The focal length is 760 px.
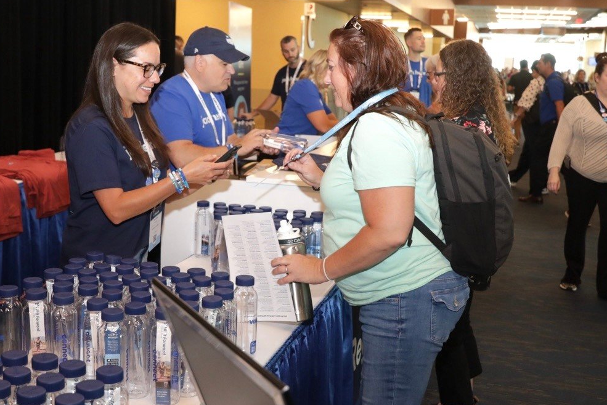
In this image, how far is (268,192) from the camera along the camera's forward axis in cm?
349

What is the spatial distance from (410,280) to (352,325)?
3.02 ft

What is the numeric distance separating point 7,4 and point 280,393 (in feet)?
15.8

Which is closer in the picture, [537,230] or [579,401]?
[579,401]

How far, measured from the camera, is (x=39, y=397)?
1138 mm

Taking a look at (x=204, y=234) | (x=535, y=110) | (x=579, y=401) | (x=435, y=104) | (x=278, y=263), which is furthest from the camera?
(x=535, y=110)

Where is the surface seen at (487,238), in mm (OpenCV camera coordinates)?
(460, 91, 1919)

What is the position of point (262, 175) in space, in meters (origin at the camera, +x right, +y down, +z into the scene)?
(-0.20, -0.13, 3.70)

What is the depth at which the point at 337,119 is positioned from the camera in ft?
17.8

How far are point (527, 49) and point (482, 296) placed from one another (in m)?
46.1

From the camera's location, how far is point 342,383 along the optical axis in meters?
2.66

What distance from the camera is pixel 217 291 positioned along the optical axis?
1.74 m

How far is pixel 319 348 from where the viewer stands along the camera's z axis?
2336 mm

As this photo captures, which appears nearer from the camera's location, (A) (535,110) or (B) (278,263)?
(B) (278,263)

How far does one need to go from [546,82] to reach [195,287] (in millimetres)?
6831

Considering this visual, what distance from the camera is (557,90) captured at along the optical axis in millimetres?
7774

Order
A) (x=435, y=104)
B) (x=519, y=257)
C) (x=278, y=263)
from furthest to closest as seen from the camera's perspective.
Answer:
(x=519, y=257)
(x=435, y=104)
(x=278, y=263)

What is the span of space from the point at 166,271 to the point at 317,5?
34.8ft

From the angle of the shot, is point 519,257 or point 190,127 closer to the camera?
point 190,127

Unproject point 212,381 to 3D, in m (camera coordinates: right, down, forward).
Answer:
(-0.12, 0.24, 1.03)

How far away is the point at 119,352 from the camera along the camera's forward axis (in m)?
1.55

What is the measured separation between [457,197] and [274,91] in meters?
6.26

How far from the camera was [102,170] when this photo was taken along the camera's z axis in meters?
2.23
